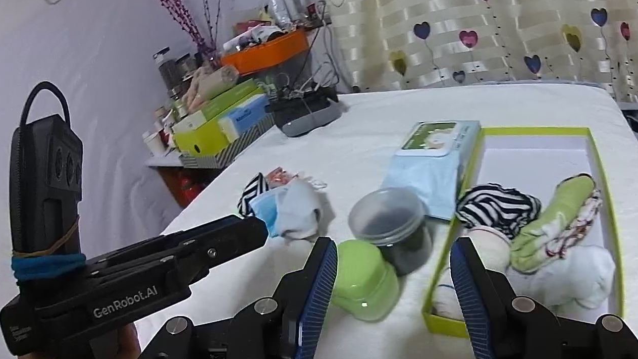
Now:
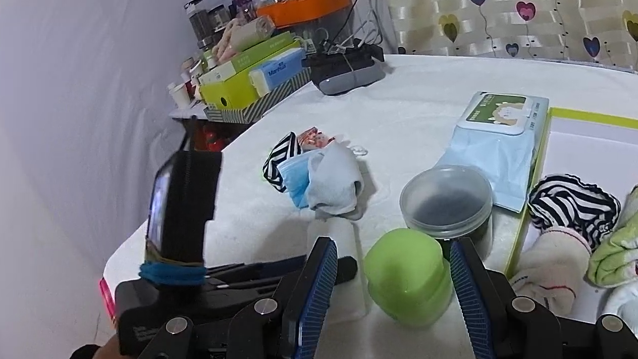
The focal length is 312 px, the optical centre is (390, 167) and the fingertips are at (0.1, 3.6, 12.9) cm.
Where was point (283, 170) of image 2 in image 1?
[254, 205]
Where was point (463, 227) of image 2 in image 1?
[397, 234]
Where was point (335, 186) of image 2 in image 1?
[298, 215]
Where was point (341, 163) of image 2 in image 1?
[303, 195]
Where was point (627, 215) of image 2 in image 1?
[544, 209]
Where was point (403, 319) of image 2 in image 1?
[357, 315]
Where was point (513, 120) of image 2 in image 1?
[440, 144]
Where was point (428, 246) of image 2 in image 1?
[369, 252]
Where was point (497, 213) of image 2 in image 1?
[433, 222]
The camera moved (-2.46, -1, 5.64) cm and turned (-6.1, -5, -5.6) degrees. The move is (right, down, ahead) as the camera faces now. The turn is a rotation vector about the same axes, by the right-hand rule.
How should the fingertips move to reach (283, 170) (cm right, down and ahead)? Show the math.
In image 1: (254, 205)
Lens distortion: too large to triangulate
Depth ≈ 32.4 cm
Right of the camera ≈ -11.6 cm
Down from the camera ≈ 0.3 cm
Offset = (right, down, depth) - fingertips = (-11.6, 0.3, 32.4) - (0.1, 3.6, 12.9) = (-11.7, -3.3, 19.5) cm
Is that point where the fingertips would close? no
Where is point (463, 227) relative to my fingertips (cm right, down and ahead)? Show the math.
In image 1: (397, 234)
Lens distortion: small
Corrected for the turn = (397, 234) rotated by (6.1, 5, 5.6) degrees = (419, 202)
Parallax in x = 419 - 463 = -44 px
Pixels from centre = 419 - 390 = 29 px
Depth = (focal length · move right - pixels from centre · move ahead) / parallax = (312 · (-2.46) - 29 · 5.64) / (-44) = (-767.52 - 163.56) / (-44) = -931.08 / (-44) = 21.2 cm
Right of the camera ≈ 5.1 cm
Down from the camera ≈ 4.2 cm
Offset = (right, down, depth) - fingertips = (5.1, 4.2, 21.2) - (0.1, 3.6, 12.9) = (5.0, 0.6, 8.3) cm
Is that point where the fingertips would close? no
